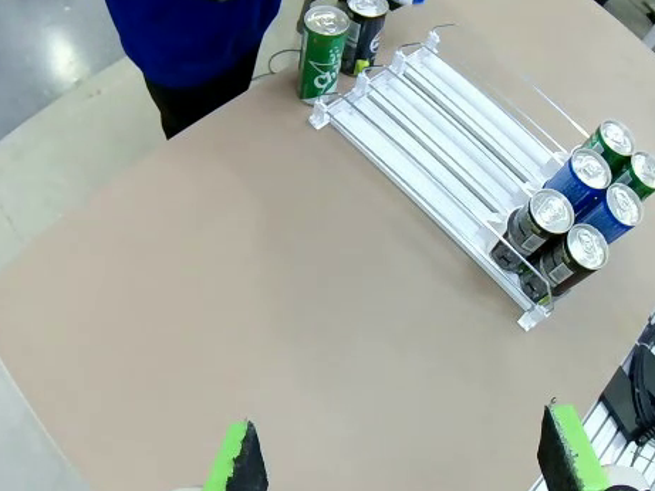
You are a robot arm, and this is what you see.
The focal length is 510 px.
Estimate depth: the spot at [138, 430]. 0.481 metres
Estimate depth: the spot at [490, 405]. 0.534 metres
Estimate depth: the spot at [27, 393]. 0.478 metres
